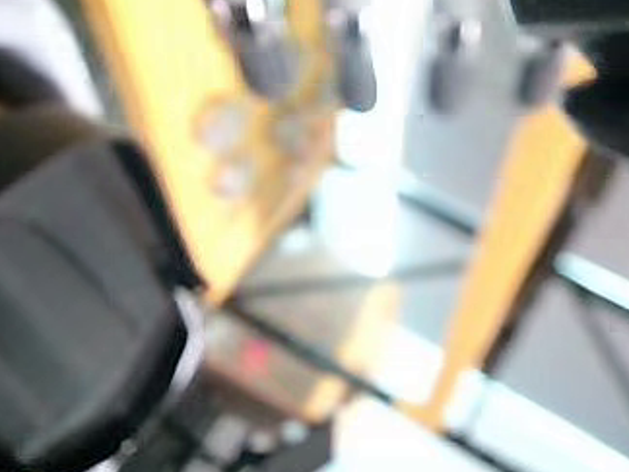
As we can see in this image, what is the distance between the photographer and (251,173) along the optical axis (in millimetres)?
1036

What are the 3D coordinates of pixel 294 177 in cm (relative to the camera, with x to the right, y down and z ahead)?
(-3.6, -11.6, 118.2)

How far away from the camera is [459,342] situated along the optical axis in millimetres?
764

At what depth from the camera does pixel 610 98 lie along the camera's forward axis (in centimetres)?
7.0

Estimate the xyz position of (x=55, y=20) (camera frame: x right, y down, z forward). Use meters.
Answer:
(-0.103, -0.086, 0.248)

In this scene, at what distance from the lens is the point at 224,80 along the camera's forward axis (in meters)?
0.850

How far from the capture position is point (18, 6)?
0.748 ft

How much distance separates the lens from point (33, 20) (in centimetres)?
23.5

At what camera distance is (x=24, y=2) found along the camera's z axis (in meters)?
0.231

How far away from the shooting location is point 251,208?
1095 mm

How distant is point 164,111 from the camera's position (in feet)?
2.576

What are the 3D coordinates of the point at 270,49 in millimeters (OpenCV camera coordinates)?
(-10, -43, 137)
